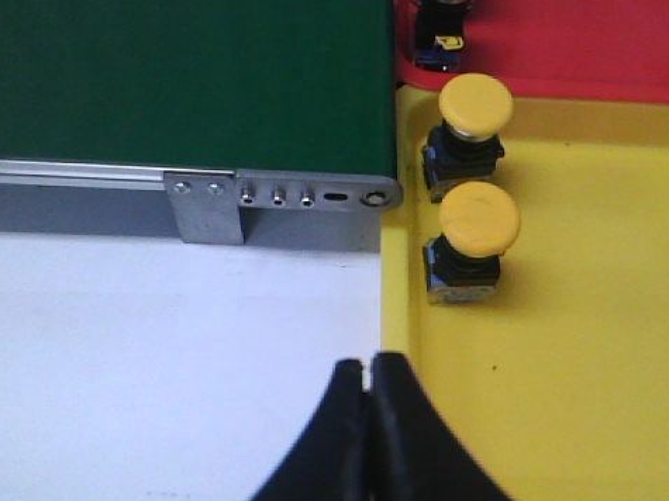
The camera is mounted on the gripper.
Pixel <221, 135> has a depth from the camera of three hundred thirty-eight millimetres.
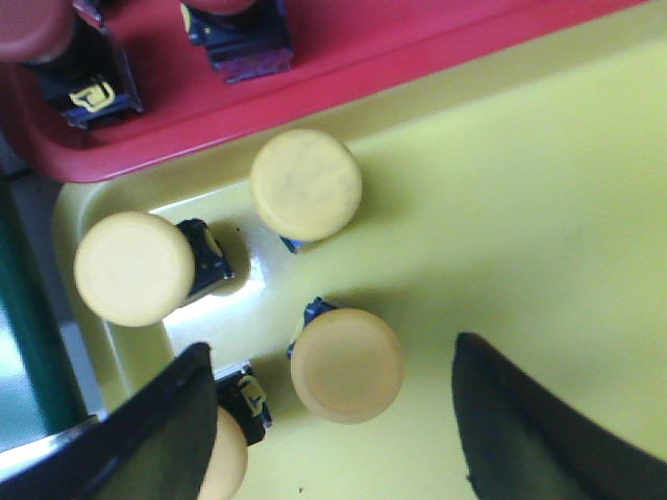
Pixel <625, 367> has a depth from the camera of two hundred fifty millimetres.
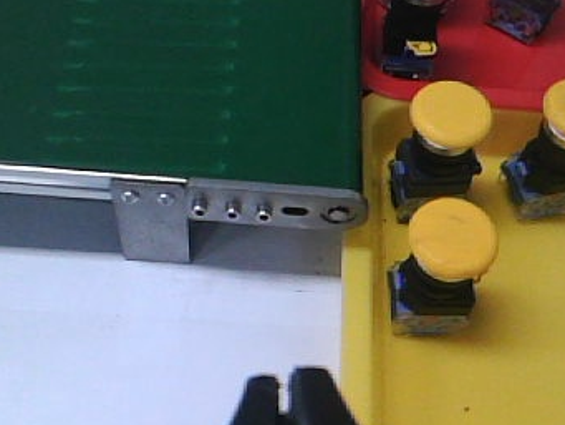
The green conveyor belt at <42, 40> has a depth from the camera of three hundred ninety millimetres.
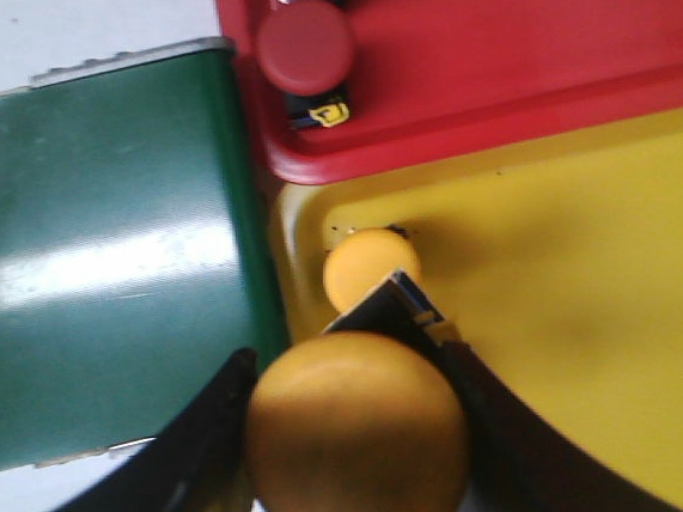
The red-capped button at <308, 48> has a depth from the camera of two hundred twenty-six millimetres.
